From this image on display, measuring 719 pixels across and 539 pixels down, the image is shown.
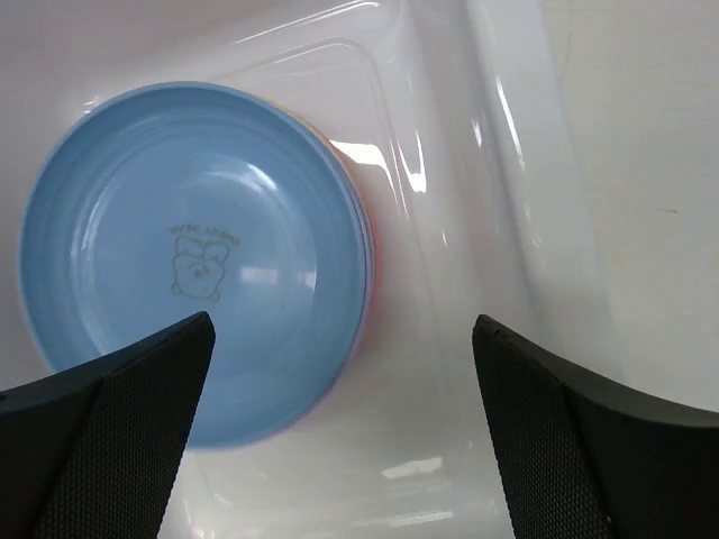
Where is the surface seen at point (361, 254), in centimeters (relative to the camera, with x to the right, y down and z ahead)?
(0.1, -1.2, 23.6)

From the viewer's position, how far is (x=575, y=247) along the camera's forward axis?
5.64 inches

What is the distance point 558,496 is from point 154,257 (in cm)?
25.0

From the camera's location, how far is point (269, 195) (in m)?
0.250

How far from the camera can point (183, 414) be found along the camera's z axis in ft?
0.411

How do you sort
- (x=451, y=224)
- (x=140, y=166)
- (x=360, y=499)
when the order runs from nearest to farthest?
(x=140, y=166) < (x=451, y=224) < (x=360, y=499)

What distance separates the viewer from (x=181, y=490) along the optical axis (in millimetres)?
342

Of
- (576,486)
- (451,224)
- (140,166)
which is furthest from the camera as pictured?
(451,224)

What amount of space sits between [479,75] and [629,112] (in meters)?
0.173

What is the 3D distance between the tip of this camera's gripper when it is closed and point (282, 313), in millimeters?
112

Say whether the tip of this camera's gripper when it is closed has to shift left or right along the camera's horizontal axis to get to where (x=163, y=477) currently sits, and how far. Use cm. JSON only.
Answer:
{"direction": "left", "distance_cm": 4.4}

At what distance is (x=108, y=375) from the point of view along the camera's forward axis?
89mm

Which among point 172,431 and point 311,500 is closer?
point 172,431

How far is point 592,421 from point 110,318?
277 mm

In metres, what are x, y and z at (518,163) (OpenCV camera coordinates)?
(0.052, -0.037, 0.144)

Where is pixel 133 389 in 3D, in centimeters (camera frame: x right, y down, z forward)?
(-5.0, 2.5, 9.7)

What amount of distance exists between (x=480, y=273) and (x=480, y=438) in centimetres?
11.2

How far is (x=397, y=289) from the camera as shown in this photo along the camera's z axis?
298 mm

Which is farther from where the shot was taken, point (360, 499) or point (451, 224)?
point (360, 499)

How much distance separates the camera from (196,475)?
1.108 ft

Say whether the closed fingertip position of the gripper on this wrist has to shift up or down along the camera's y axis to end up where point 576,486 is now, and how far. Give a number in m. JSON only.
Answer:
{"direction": "down", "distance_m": 0.021}

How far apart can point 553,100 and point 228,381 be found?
214 millimetres

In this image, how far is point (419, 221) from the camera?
0.955ft

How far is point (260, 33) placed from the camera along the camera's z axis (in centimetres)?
29.4

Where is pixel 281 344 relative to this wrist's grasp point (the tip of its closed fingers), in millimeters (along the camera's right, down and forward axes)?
(-39, 22, 103)

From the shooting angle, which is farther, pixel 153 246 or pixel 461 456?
pixel 461 456

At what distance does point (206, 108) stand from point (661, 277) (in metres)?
0.287
